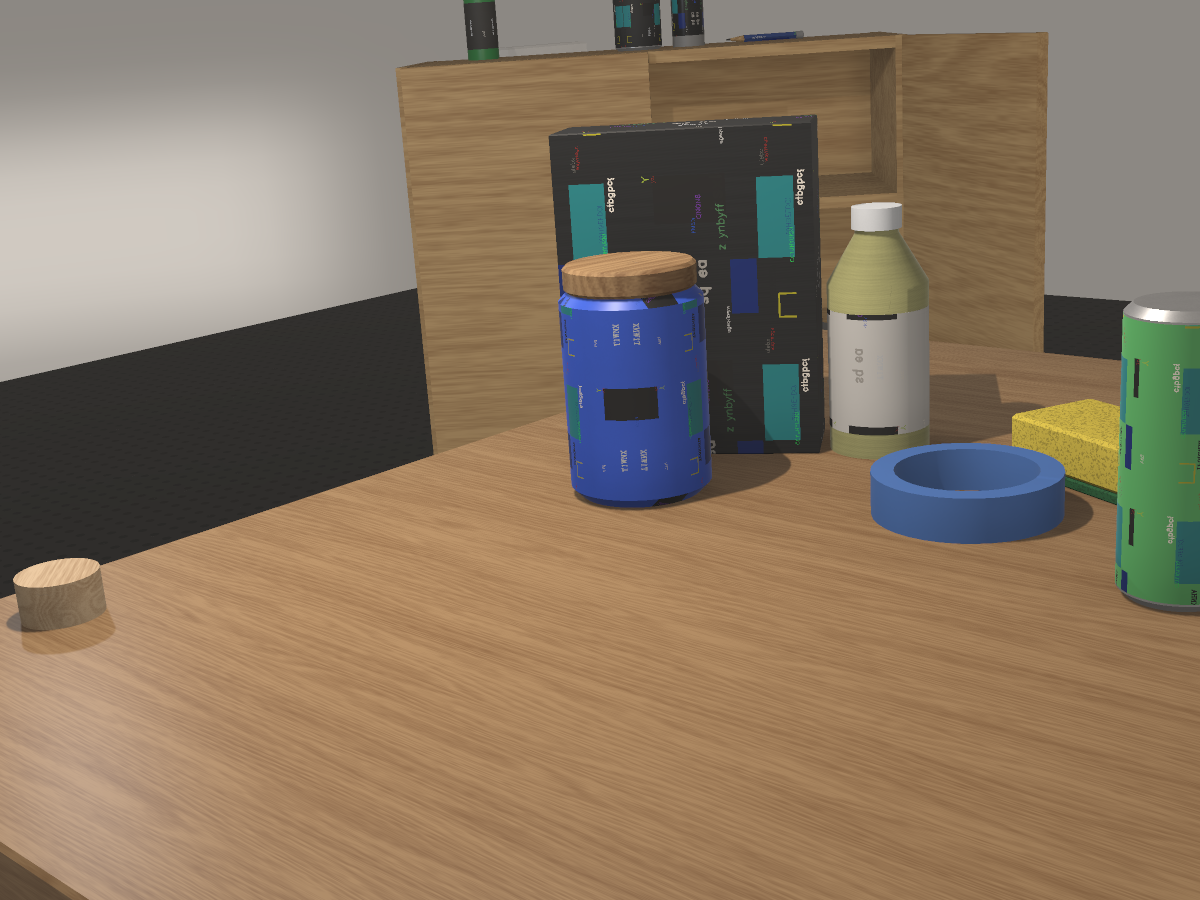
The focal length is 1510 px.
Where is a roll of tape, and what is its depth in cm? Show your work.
Location: (967, 508)
Opposite edges: (871, 493), (1064, 493)
Span in pixels = 1064 - 871 = 193 px
Real span ~ 9.7 cm
Depth = focal length * real span / span in pixels = 1510 * 9.7 / 193 = 75.9 cm
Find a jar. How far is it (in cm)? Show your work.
Location: (635, 378)
Opposite edges: (628, 252), (643, 506)
Span in pixels = sqrt((643 - 628)**2 + (506 - 252)**2) = 254 px
Real span ~ 14.3 cm
Depth = focal length * real span / span in pixels = 1510 * 14.3 / 254 = 85.0 cm
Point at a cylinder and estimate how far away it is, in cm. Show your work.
Location: (60, 593)
Opposite edges: (17, 601), (102, 586)
Span in pixels = sqrt((102 - 17)**2 + (601 - 586)**2) = 86 px
Real span ~ 4.0 cm
Depth = focal length * real span / span in pixels = 1510 * 4.0 / 86 = 70.2 cm
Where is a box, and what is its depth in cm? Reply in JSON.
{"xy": [736, 243], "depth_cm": 90.4}
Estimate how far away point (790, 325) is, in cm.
91.2
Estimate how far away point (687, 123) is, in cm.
92.4
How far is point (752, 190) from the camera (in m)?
0.894
